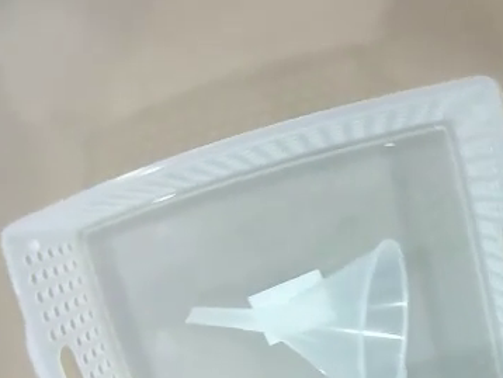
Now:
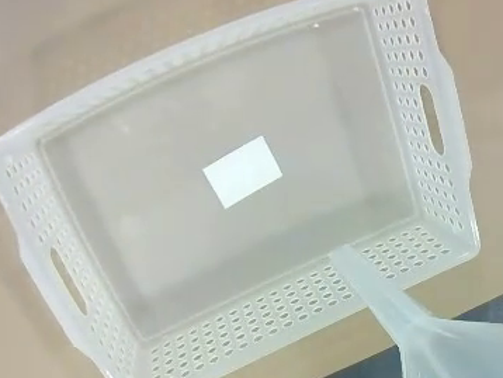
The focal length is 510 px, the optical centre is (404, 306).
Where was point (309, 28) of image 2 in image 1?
[383, 147]
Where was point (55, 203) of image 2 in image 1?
[90, 300]
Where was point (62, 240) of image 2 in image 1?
[86, 341]
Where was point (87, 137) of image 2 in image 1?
[130, 238]
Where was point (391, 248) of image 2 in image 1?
out of view
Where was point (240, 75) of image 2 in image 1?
[299, 195]
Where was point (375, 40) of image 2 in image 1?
[463, 167]
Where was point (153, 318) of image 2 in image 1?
out of view
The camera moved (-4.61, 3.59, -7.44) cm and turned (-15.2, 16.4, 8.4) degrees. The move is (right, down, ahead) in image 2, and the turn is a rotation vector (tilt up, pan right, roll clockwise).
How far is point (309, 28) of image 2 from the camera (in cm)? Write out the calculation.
Match in image 1: (383, 147)
Lens distortion: too large to triangulate
Depth by eye: about 33.1 cm
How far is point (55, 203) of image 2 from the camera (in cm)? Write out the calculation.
Match in image 1: (90, 300)
Lens distortion: too large to triangulate
Depth by eye: about 29.8 cm
